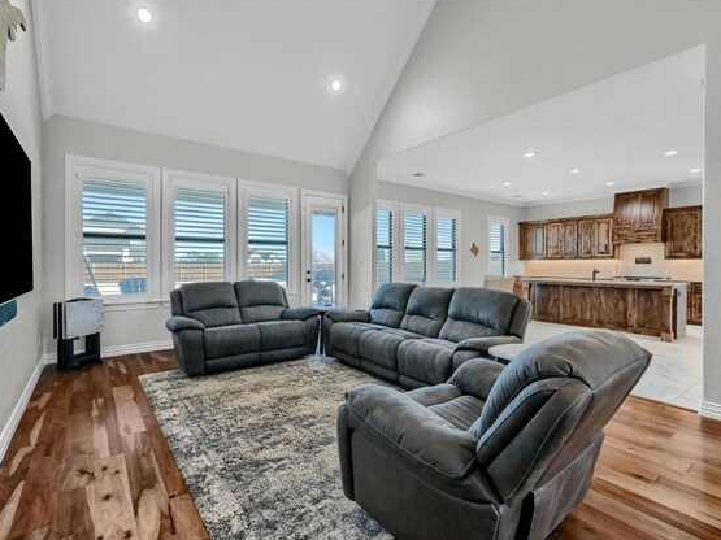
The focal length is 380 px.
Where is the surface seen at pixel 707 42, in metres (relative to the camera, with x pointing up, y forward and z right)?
(1.72, 2.95, 2.61)

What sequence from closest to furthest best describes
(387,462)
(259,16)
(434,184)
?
(387,462) → (259,16) → (434,184)

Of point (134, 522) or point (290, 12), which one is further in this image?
point (290, 12)

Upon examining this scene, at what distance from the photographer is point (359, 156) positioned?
6491mm

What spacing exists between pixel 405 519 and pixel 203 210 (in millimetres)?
4853

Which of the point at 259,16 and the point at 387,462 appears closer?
the point at 387,462

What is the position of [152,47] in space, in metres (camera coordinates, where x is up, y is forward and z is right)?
(2.48, 4.06, -2.32)

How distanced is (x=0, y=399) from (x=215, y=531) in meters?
1.80

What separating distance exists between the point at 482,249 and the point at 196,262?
6.70m

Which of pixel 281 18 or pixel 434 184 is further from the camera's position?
pixel 434 184

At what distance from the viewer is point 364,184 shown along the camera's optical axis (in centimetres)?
639

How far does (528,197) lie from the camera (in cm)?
940

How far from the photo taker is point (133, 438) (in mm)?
2534

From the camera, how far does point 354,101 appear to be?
5589 mm

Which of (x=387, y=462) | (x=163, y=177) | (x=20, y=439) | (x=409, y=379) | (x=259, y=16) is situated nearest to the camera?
(x=387, y=462)

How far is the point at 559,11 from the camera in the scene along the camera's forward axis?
3.68 meters

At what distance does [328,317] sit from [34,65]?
4.00 metres

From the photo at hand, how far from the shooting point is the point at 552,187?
8.16m

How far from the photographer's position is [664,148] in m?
5.54

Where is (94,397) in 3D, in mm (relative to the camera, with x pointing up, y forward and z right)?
(-1139, 3248, -2374)

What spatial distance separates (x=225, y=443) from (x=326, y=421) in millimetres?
730

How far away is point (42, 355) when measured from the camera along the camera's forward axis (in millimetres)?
4084

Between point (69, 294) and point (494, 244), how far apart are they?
8745mm
